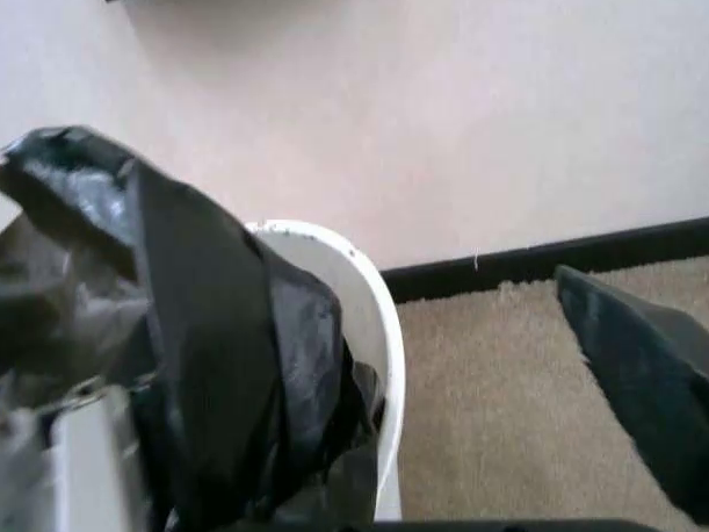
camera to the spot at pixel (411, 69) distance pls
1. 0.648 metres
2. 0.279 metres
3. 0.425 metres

3.

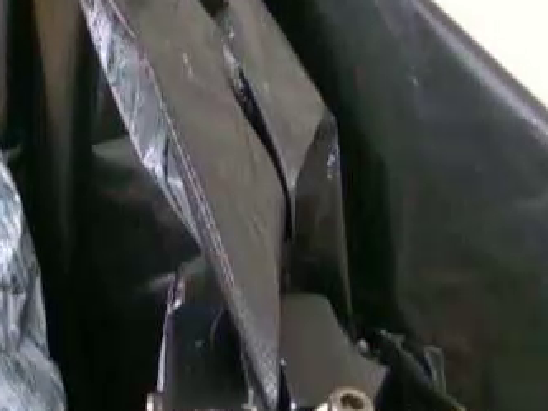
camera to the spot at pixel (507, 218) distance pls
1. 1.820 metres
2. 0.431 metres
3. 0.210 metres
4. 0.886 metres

3.

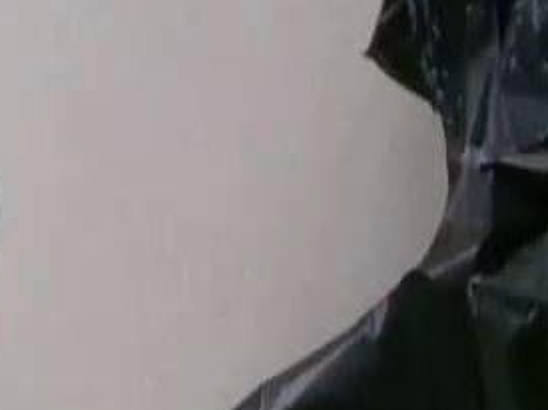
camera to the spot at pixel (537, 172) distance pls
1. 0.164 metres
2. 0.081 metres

1.

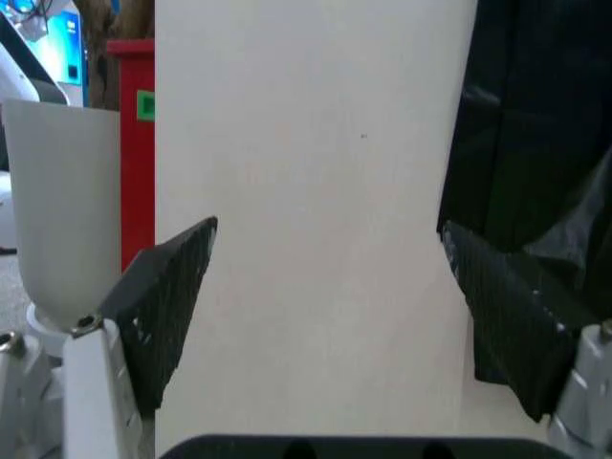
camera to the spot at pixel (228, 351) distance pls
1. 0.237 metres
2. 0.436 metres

2.

